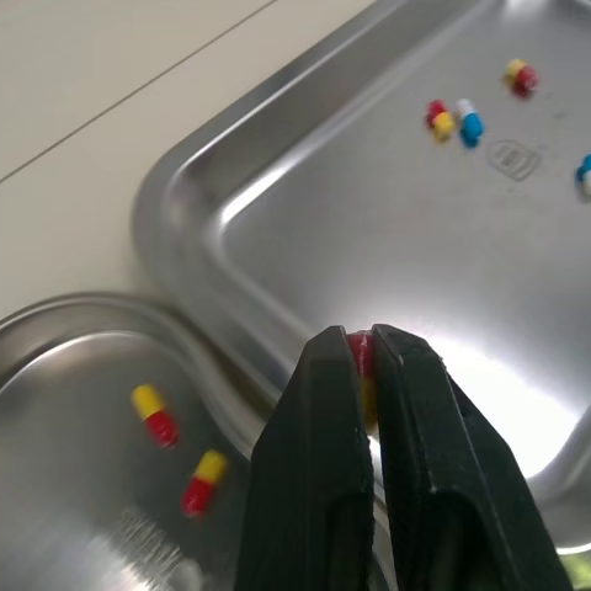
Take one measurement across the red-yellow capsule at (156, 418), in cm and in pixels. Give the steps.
True size ~ 2.3 cm
Edge pixels: (139, 387), (172, 445)
Size in pixels = sqrt((172 - 139)**2 + (445 - 387)**2) = 67 px
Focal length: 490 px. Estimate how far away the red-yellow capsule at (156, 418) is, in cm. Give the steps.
Depth = focal length * true size / size in pixels = 490 * 2.3 / 67 = 16.8 cm
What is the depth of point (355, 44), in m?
0.23
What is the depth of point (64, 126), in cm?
24.0
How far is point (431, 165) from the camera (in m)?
0.22
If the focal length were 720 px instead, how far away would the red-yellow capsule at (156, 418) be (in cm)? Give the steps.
Depth = focal length * true size / size in pixels = 720 * 2.3 / 67 = 24.7 cm
